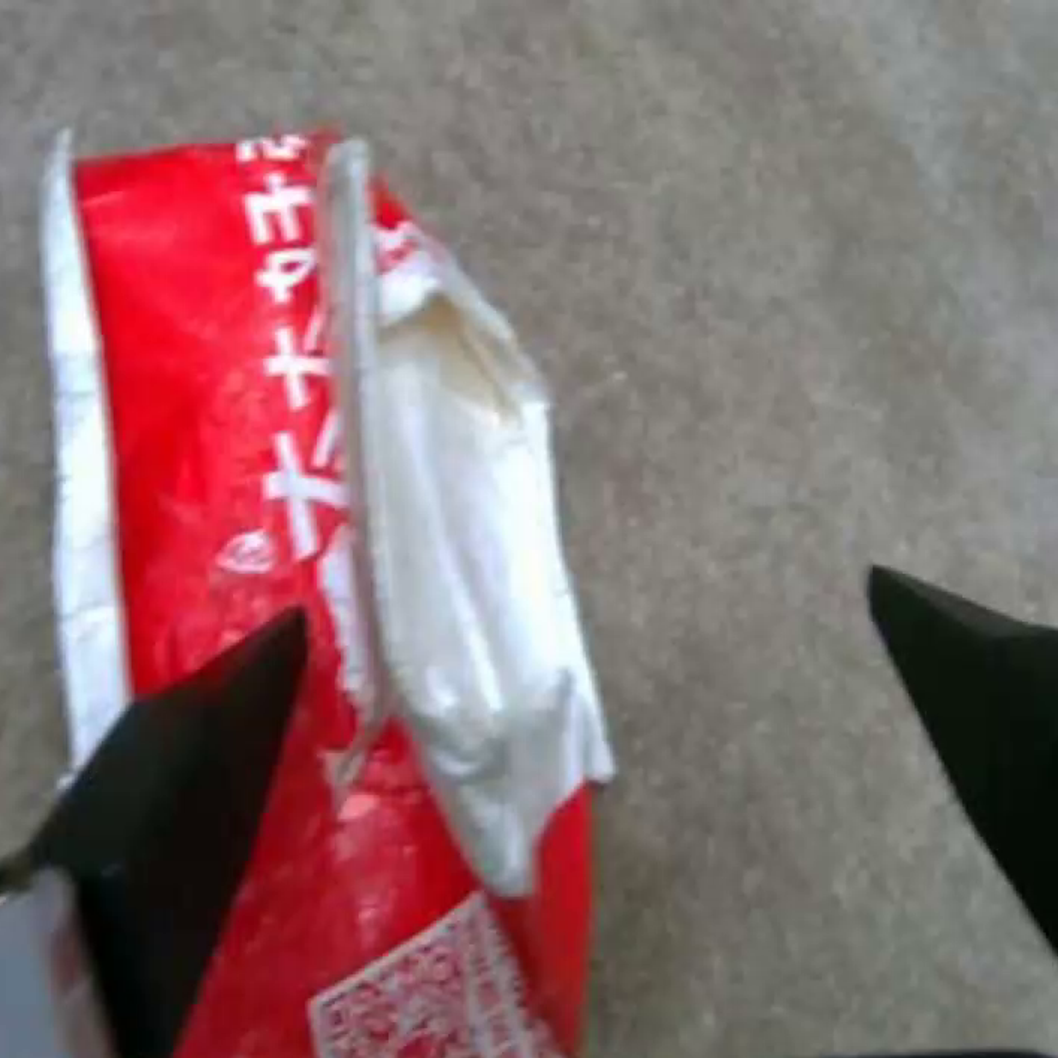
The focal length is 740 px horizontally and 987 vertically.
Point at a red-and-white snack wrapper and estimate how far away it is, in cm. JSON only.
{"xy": [301, 416], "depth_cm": 14.4}
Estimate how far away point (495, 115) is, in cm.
20.8
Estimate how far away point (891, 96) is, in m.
0.276
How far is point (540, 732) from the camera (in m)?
0.128
